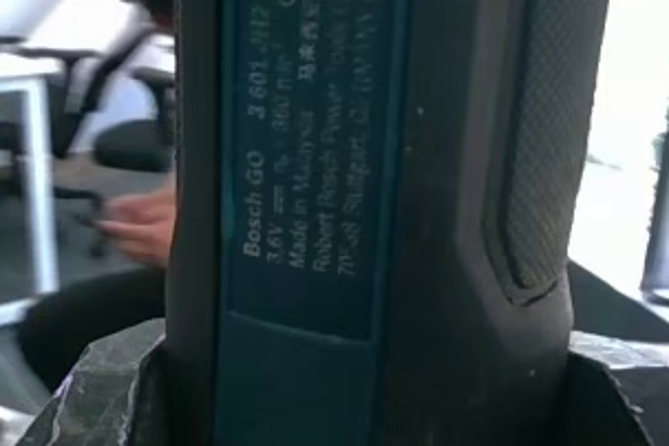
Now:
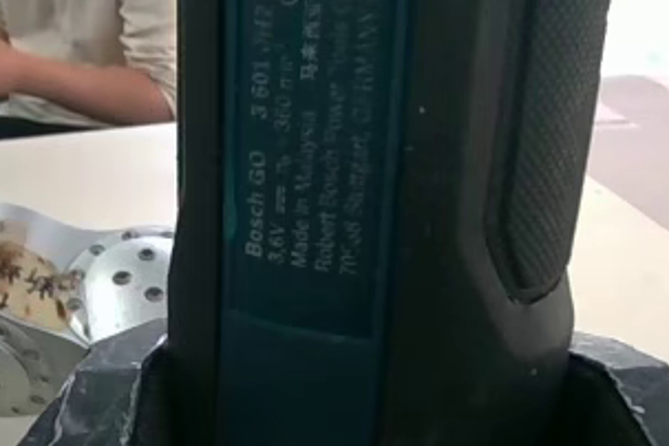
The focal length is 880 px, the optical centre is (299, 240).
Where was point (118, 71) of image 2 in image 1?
hidden
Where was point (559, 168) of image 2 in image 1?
on the gripper
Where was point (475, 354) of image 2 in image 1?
on the gripper
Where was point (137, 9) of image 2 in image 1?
hidden
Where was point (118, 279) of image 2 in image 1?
out of view
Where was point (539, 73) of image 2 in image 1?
on the gripper
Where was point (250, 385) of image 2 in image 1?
on the gripper
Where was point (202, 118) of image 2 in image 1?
on the gripper
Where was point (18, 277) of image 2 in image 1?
out of view
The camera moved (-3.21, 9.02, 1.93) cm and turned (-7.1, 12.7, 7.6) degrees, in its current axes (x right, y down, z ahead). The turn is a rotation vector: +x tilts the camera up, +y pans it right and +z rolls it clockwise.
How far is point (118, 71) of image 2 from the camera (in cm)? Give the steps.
Same point in image 1: hidden, so can't triangulate
Estimated depth ~ 112.0 cm
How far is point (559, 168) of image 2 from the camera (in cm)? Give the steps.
Same point in image 1: it moves with the camera, so can't triangulate
Estimated depth ~ 6.7 cm
